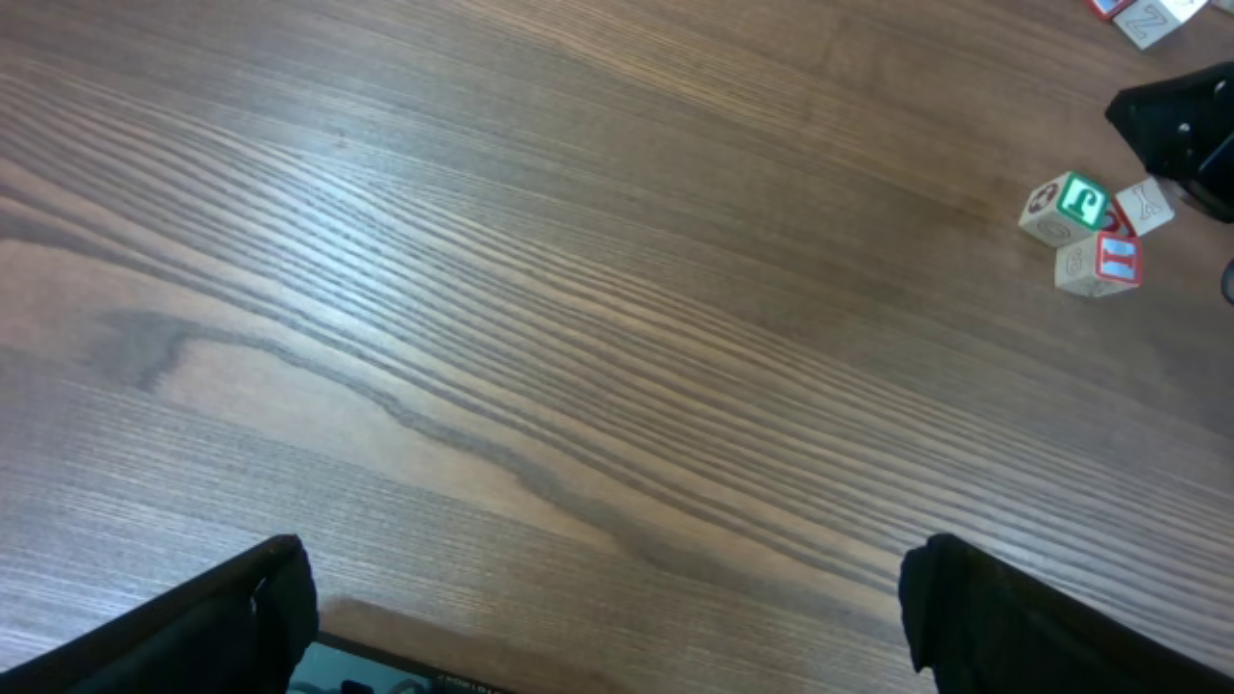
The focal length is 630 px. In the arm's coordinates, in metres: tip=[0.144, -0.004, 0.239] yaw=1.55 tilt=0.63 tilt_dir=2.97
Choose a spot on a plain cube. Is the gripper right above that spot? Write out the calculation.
Plain cube: pixel (1142, 201)
Spot straight below the gripper: (567, 487)
Gap right in the image ~ 0.340 m
Gap up in the image ~ 0.170 m
Image right, in the arm's axes = (cos(yaw), sin(yaw)) = (cos(1.55), sin(1.55)) = (0.021, 1.000)
Image up, in the arm's axes = (-sin(yaw), cos(yaw)) = (-1.000, 0.021)
Move = gap right * image right + gap up * image up = 0.340 * (0.021, 1.000) + 0.170 * (-1.000, 0.021) = (-0.163, 0.344) m
Target = tip + move = (0.144, -0.004) + (-0.163, 0.344) = (-0.019, 0.340) m
Length of the move = sqrt((-0.163)**2 + 0.344**2) = 0.381 m
Lined up (within 0.02 m)? 0.381 >= 0.02, so no
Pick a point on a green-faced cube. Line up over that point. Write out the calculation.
Green-faced cube: pixel (1065, 211)
Spot straight below the gripper: (567, 487)
Gap right in the image ~ 0.290 m
Gap up in the image ~ 0.162 m
Image right, in the arm's axes = (cos(yaw), sin(yaw)) = (cos(1.55), sin(1.55)) = (0.021, 1.000)
Image up, in the arm's axes = (-sin(yaw), cos(yaw)) = (-1.000, 0.021)
Move = gap right * image right + gap up * image up = 0.290 * (0.021, 1.000) + 0.162 * (-1.000, 0.021) = (-0.156, 0.293) m
Target = tip + move = (0.144, -0.004) + (-0.156, 0.293) = (-0.012, 0.289) m
Length of the move = sqrt((-0.156)**2 + 0.293**2) = 0.332 m
Lined up before the move (within 0.02 m)? 0.332 >= 0.02, so no
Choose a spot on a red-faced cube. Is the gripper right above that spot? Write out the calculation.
Red-faced cube: pixel (1099, 266)
Spot straight below the gripper: (567, 487)
Gap right in the image ~ 0.303 m
Gap up in the image ~ 0.126 m
Image right, in the arm's axes = (cos(yaw), sin(yaw)) = (cos(1.55), sin(1.55)) = (0.021, 1.000)
Image up, in the arm's axes = (-sin(yaw), cos(yaw)) = (-1.000, 0.021)
Move = gap right * image right + gap up * image up = 0.303 * (0.021, 1.000) + 0.126 * (-1.000, 0.021) = (-0.120, 0.306) m
Target = tip + move = (0.144, -0.004) + (-0.120, 0.306) = (0.024, 0.302) m
Length of the move = sqrt((-0.120)**2 + 0.306**2) = 0.329 m
Lined up (within 0.02 m)? 0.329 >= 0.02, so no
